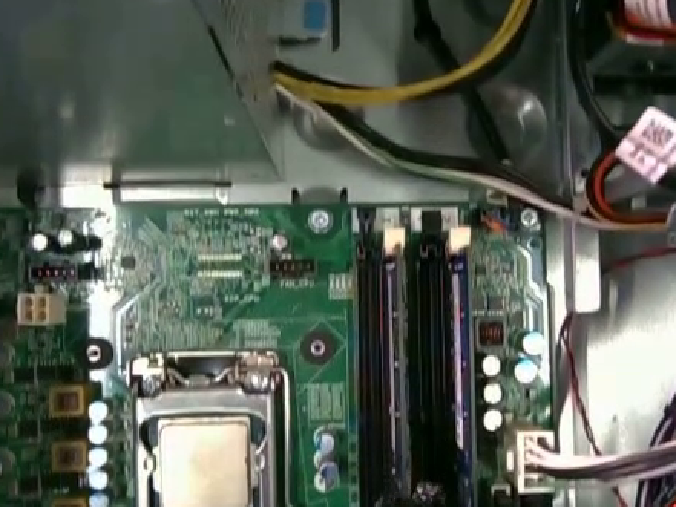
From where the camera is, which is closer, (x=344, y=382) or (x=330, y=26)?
(x=344, y=382)

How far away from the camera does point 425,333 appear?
200mm

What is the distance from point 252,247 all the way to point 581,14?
142 mm

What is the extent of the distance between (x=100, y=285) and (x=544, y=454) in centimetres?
15.4

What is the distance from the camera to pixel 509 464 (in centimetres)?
18.5

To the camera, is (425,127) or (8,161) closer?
(8,161)

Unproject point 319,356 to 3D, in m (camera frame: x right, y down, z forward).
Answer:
(-0.006, 0.035, 0.207)

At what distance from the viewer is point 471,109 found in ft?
0.738

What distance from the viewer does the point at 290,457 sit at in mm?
202

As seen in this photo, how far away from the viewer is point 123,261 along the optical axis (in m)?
0.210

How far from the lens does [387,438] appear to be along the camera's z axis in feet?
0.658

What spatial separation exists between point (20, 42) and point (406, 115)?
0.476 feet

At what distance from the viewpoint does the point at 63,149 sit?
17.1cm

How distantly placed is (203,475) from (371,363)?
0.067 m

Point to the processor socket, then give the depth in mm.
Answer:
(200, 461), 199 mm

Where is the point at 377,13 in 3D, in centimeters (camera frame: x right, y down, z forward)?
(1.5, -8.9, 22.9)

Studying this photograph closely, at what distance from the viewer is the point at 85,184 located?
0.710ft
